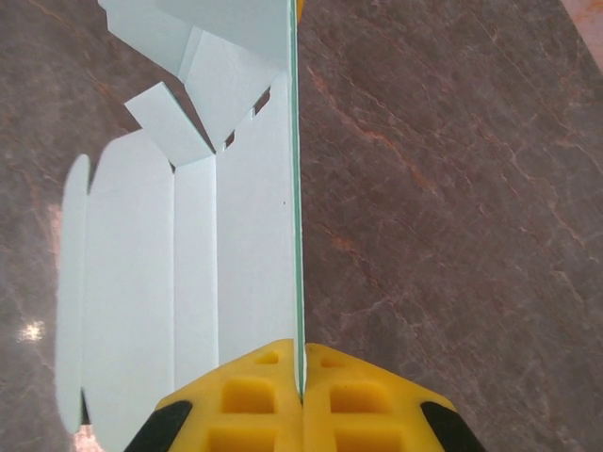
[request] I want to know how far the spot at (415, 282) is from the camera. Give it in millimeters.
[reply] 328
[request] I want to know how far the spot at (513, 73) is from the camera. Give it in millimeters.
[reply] 394
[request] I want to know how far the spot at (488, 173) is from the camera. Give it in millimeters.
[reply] 361
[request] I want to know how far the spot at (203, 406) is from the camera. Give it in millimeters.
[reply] 63
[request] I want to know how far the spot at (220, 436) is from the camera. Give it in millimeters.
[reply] 59
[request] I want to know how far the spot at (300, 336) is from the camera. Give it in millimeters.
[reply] 77
